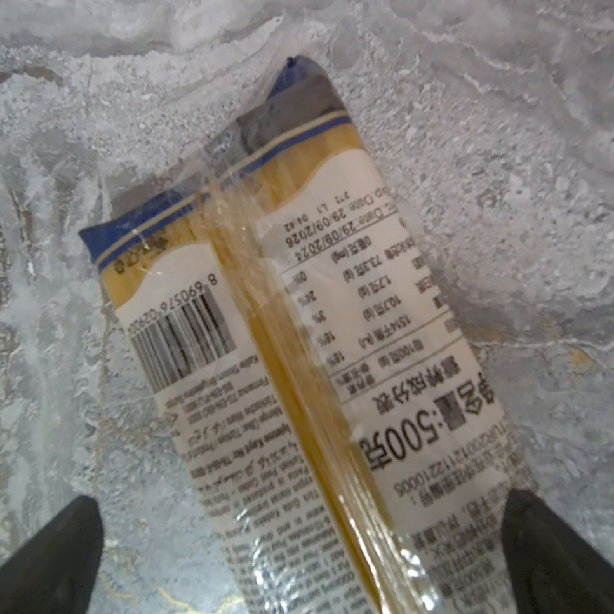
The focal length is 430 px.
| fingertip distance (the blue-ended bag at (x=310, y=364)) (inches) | 1.3 |
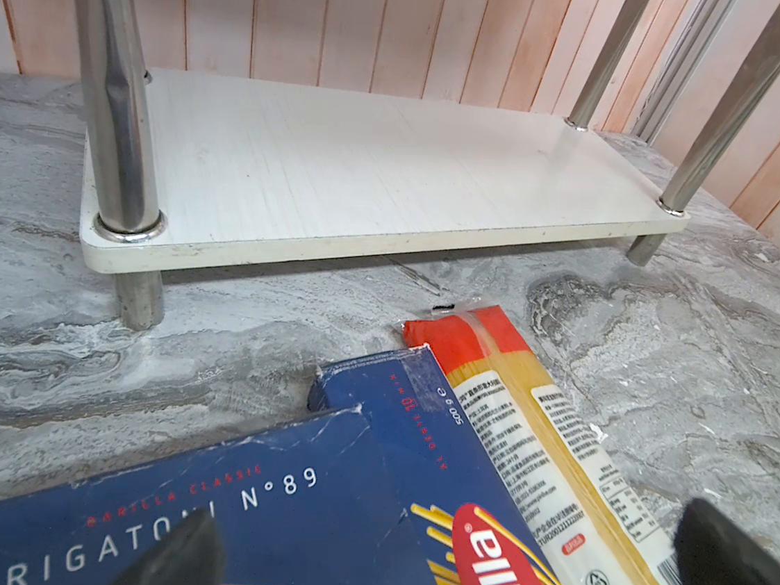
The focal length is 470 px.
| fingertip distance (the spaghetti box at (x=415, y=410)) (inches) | 5.8 |
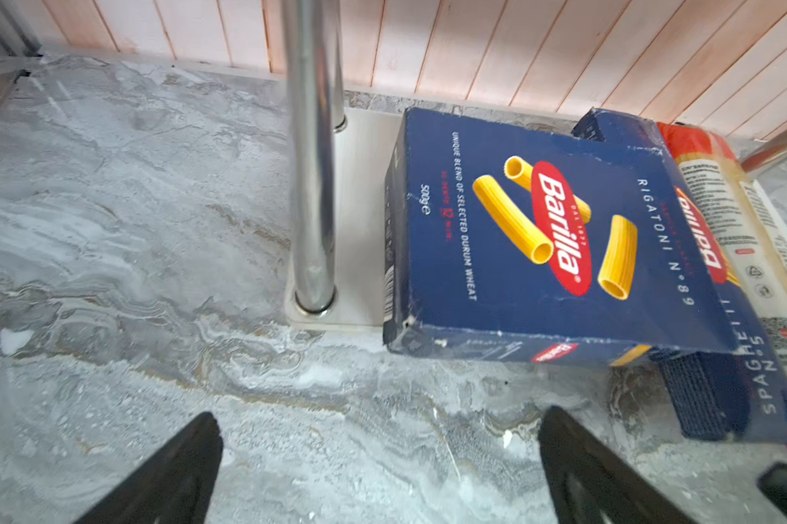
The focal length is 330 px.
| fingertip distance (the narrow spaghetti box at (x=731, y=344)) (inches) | 8.7 |
